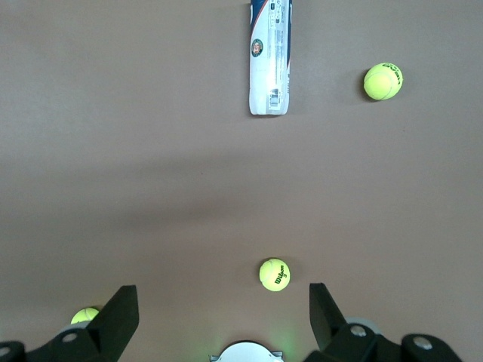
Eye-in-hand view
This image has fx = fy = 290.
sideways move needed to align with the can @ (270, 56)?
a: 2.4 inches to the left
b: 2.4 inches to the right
b
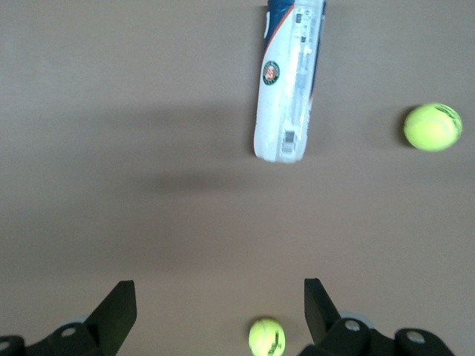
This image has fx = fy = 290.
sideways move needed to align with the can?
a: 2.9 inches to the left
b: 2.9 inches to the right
b
